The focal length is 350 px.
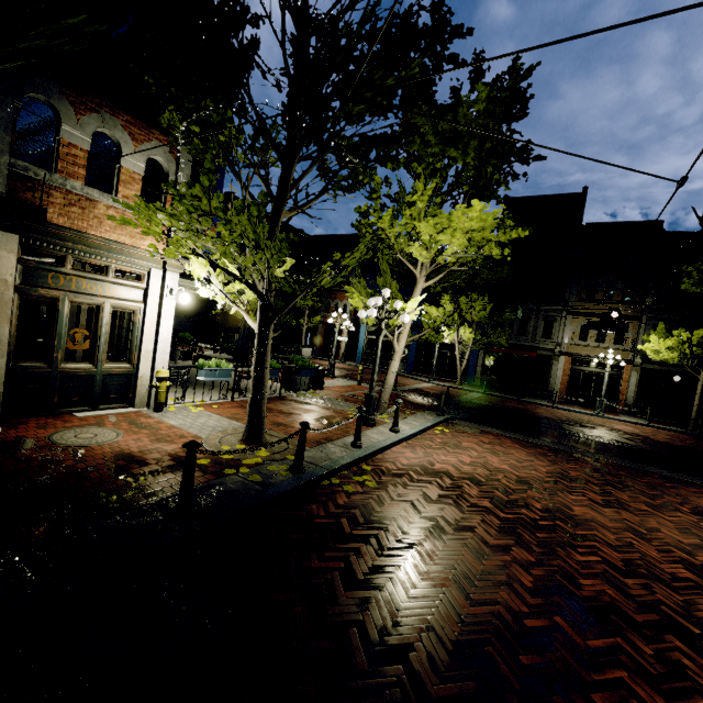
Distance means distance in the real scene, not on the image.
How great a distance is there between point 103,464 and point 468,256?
9.74 meters

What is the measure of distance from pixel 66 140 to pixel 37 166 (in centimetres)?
67

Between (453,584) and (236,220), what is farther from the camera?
(236,220)

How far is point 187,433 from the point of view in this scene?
6.86 m

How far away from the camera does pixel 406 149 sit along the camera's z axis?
10.0 m

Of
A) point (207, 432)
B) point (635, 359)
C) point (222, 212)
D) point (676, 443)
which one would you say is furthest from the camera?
point (635, 359)

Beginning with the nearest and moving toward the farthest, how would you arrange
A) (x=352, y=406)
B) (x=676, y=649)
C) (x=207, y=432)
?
(x=676, y=649)
(x=207, y=432)
(x=352, y=406)

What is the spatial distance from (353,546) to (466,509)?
7.58ft

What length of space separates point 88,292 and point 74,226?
4.08 ft

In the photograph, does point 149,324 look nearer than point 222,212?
No

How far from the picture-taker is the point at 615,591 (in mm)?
4016

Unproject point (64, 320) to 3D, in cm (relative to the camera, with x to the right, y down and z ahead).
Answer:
(-545, -59, 667)

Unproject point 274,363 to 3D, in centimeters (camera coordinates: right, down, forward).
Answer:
(-242, 36, 1099)

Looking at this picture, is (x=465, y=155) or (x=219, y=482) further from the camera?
(x=465, y=155)

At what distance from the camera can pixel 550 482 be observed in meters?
7.42

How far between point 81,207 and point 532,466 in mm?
10942

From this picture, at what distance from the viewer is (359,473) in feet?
21.0

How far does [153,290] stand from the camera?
7.84m

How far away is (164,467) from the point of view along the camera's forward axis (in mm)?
5246

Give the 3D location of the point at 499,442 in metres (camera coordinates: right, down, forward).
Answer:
(4.35, 2.67, 10.34)

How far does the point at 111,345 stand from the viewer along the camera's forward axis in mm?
8891

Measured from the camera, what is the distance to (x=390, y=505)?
5.31m

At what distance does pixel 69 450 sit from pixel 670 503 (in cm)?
1110
